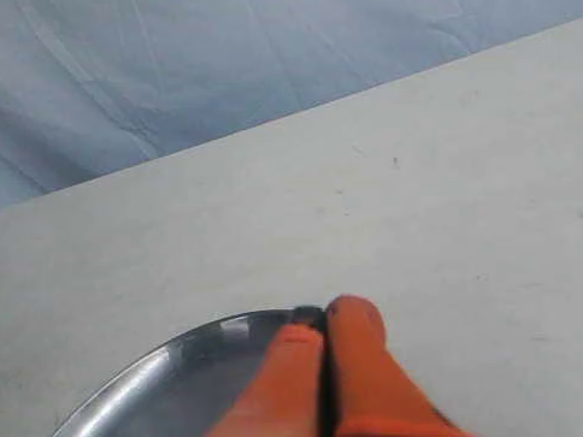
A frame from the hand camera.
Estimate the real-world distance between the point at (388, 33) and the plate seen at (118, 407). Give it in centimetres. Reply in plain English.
Straight-line distance, the point at (388, 33) to the plate seen at (118, 407): 57.4cm.
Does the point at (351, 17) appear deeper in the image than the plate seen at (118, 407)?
yes
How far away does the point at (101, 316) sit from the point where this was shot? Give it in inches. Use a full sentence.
From where the picture was taken, the point at (101, 316) is about 21.1in away.
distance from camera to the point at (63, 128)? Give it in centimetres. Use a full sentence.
The distance from the camera to the point at (63, 128) is 99.0cm.
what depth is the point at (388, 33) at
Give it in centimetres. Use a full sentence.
Looking through the camera, the point at (388, 33) is about 77.6cm away.
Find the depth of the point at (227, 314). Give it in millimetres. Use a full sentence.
The distance between the lens and the point at (227, 314) is 464mm.
